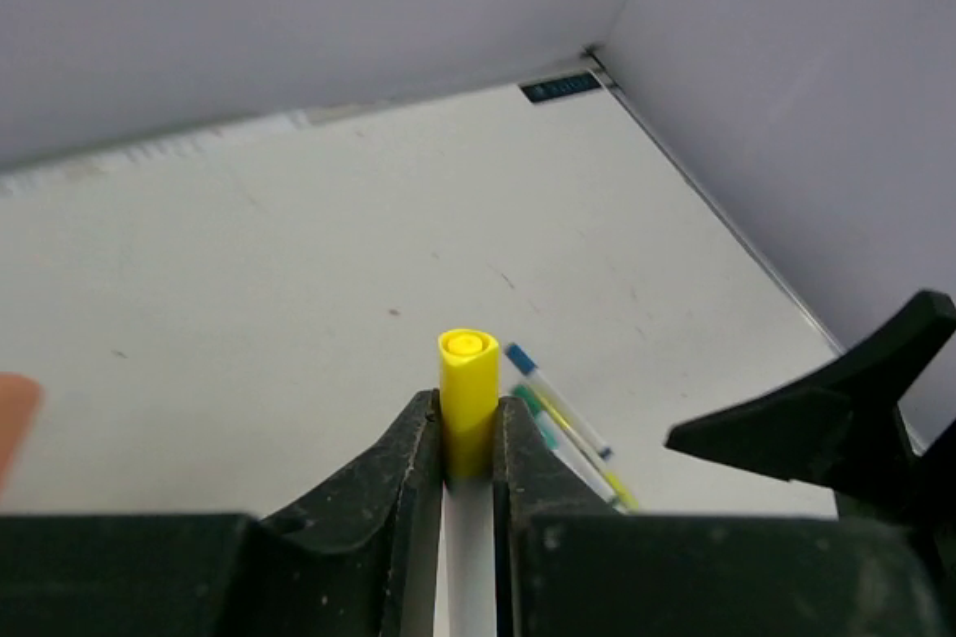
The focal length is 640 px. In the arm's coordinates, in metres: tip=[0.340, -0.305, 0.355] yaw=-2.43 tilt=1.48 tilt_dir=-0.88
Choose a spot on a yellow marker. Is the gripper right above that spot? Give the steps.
Yellow marker: at (468, 373)
Going straight down, the gripper lands at: (472, 410)
Offset right in the picture ≈ -0.007 m
Offset up in the picture ≈ -0.006 m, after correcting for the viewing angle (in raw pixels, the point is above the landing spot)
Picture right, in the arm's axes = (cos(yaw), sin(yaw)) = (cos(-2.43), sin(-2.43)) = (-0.757, -0.653)
Picture up, in the arm's axes = (-sin(yaw), cos(yaw)) = (0.653, -0.757)
Move = offset right * picture right + offset up * picture up = -0.007 * (-0.757, -0.653) + (-0.006) * (0.653, -0.757) = (0.001, 0.009) m
Target = tip + move = (0.340, -0.305) + (0.001, 0.009) = (0.341, -0.296) m
Length of the move = sqrt(0.001^2 + 0.009^2) = 0.009 m
Lined up (within 0.02 m)? 0.009 < 0.02, so yes
